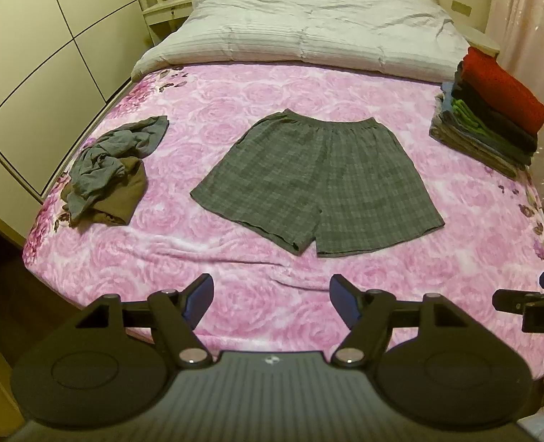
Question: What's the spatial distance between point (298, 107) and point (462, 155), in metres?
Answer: 0.486 m

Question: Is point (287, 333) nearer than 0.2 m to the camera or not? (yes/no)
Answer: no

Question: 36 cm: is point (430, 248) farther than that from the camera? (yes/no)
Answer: yes

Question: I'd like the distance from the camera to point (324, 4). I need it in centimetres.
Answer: 98.3 cm

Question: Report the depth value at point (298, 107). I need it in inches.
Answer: 28.5 in

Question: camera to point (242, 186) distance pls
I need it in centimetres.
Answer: 58.2 cm

